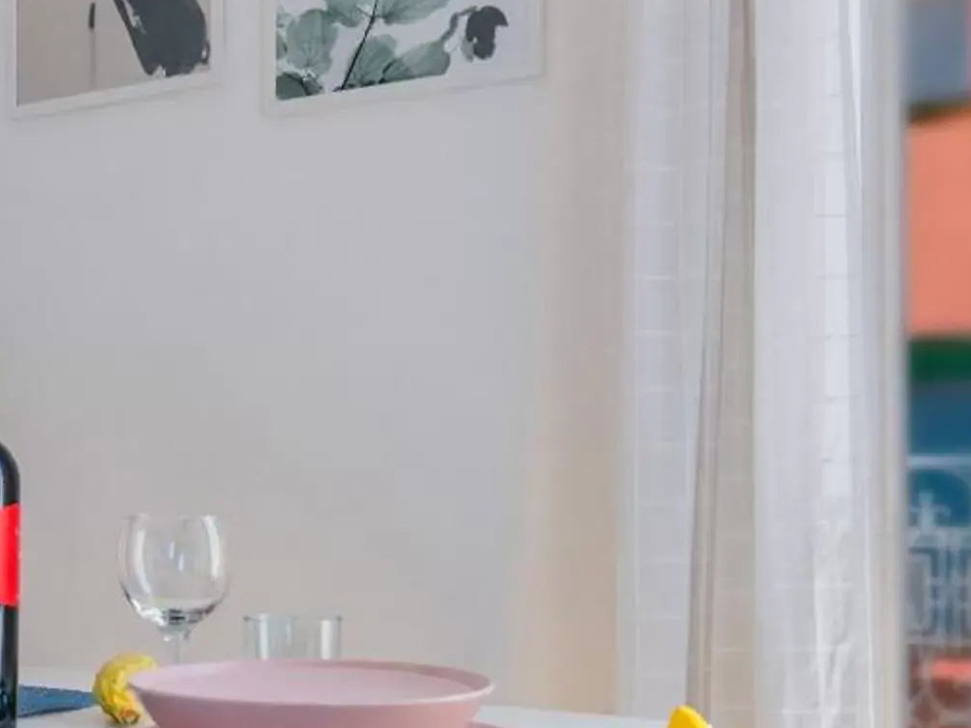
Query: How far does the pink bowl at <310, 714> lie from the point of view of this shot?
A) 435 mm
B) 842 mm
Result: B) 842 mm
